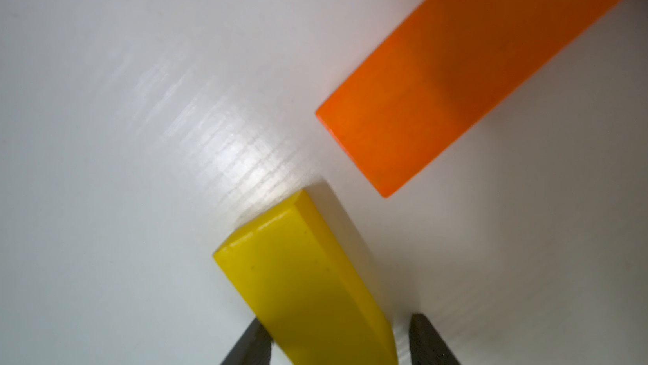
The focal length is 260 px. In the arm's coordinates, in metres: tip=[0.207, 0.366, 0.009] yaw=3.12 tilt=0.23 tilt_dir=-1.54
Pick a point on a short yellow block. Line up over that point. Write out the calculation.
Short yellow block: at (303, 290)
Where the gripper would land: (335, 335)
Offset right in the picture ≈ -0.010 m
Offset up in the picture ≈ 0.028 m
Picture right, in the arm's axes = (cos(yaw), sin(yaw)) = (cos(3.12), sin(3.12)) = (-1.000, 0.022)
Picture up, in the arm's axes = (-sin(yaw), cos(yaw)) = (-0.022, -1.000)
Move = offset right · picture right + offset up · picture up = -0.010 · (-1.000, 0.022) + 0.028 · (-0.022, -1.000) = (0.009, -0.028) m
New position = tip + move = (0.207, 0.366) + (0.009, -0.028) = (0.216, 0.338) m
Length of the move = √(0.009² + (-0.028)²) = 0.029 m
Already lined up (within 0.02 m)? 0.029 ≥ 0.02, so no
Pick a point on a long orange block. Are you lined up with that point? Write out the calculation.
Long orange block: at (479, 62)
Where the gripper would land: (335, 335)
Offset right in the picture ≈ 0.033 m
Offset up in the picture ≈ 0.084 m
Picture right, in the arm's axes = (cos(yaw), sin(yaw)) = (cos(3.12), sin(3.12)) = (-1.000, 0.022)
Picture up, in the arm's axes = (-sin(yaw), cos(yaw)) = (-0.022, -1.000)
Move = offset right · picture right + offset up · picture up = 0.033 · (-1.000, 0.022) + 0.084 · (-0.022, -1.000) = (-0.035, -0.083) m
New position = tip + move = (0.207, 0.366) + (-0.035, -0.083) = (0.172, 0.283) m
Length of the move = √((-0.035)² + (-0.083)²) = 0.090 m
Lined up (within 0.02 m)? 0.090 ≥ 0.02, so no
